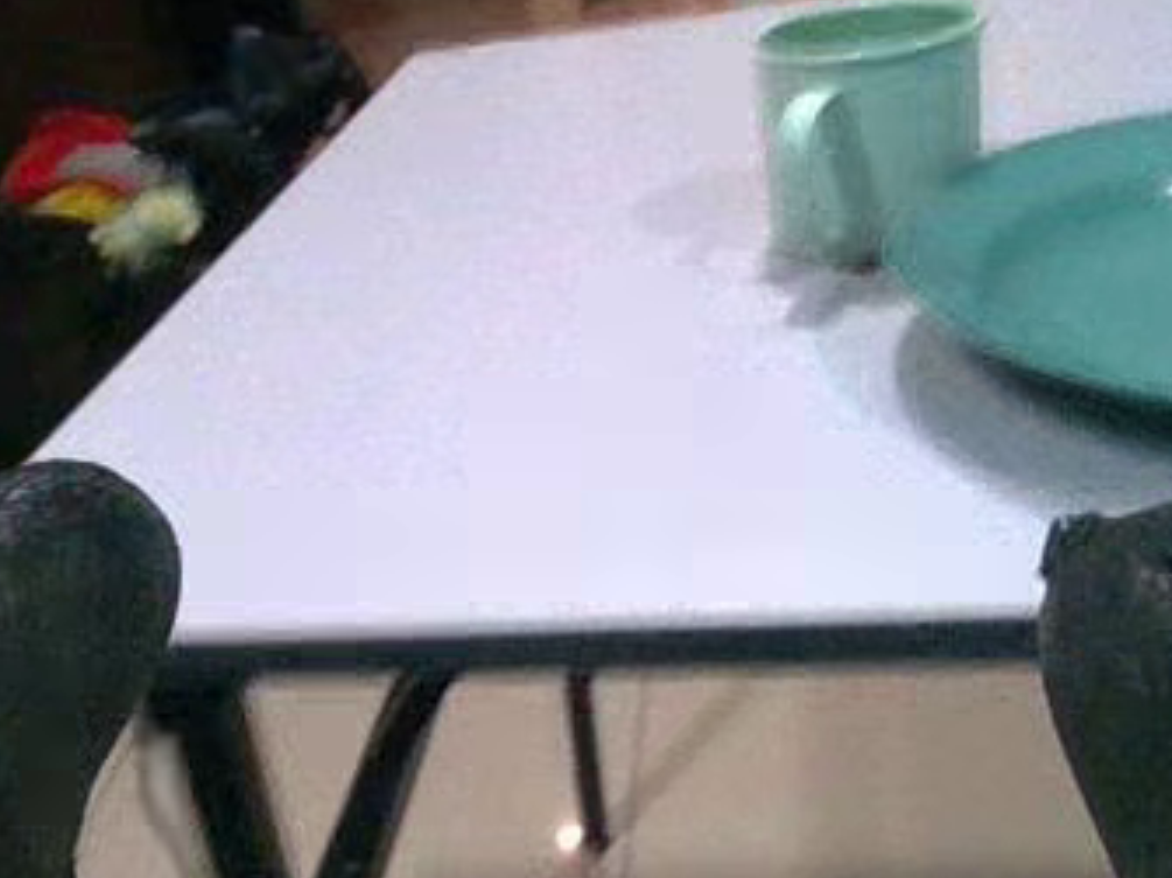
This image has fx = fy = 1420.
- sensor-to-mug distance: 44.3 centimetres
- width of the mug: 7.0 centimetres
